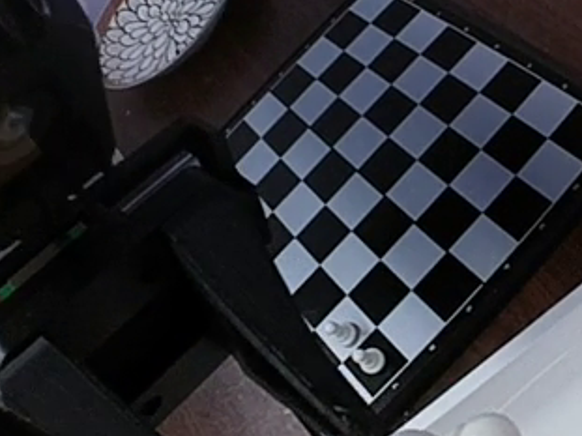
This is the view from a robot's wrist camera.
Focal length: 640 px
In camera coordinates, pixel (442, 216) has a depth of 15in.
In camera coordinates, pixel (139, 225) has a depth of 6in.
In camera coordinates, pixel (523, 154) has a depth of 15in.
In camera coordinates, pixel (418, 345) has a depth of 14in.
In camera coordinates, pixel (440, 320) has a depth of 14in.
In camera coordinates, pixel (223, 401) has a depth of 18in.
